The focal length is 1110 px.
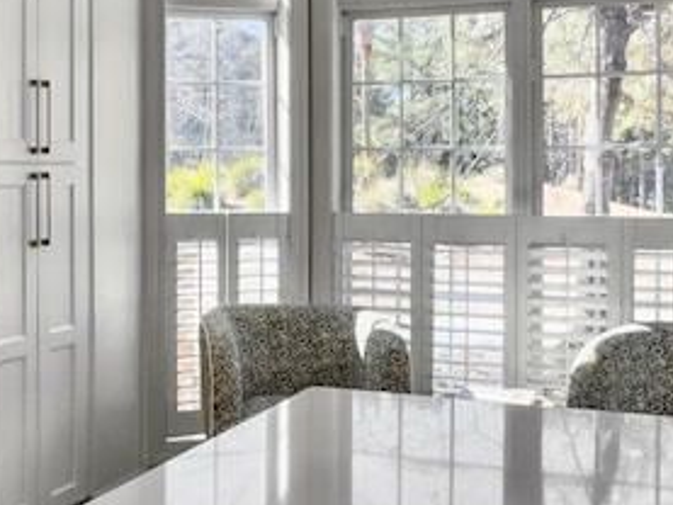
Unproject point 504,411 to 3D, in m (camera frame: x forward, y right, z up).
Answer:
(1.78, 0.25, -0.24)

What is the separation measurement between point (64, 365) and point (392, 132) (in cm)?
174

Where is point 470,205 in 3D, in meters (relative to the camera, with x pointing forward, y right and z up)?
(4.61, 0.53, 0.20)

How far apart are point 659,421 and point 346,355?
2483mm

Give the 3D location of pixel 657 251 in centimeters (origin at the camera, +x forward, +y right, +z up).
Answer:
(436, 119, 1)

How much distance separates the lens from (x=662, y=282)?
4.35 m

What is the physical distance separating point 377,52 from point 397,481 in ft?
11.6

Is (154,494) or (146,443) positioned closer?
(154,494)

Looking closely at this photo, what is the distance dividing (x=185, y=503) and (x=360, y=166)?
3.57 m

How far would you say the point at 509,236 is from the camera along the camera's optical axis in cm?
452

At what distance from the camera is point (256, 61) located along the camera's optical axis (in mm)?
4665

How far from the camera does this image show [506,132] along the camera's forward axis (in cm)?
457

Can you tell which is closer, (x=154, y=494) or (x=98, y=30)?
(x=154, y=494)

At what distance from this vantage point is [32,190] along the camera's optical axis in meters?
3.57

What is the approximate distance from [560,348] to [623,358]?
60cm

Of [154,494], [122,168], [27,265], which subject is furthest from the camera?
[122,168]

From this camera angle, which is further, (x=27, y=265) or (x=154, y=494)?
(x=27, y=265)

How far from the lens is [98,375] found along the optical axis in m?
4.21

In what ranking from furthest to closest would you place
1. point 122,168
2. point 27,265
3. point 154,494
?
point 122,168 → point 27,265 → point 154,494

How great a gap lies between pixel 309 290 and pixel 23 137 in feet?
5.25

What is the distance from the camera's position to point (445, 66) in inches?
182

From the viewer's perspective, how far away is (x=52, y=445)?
3.73m

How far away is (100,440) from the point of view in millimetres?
4236
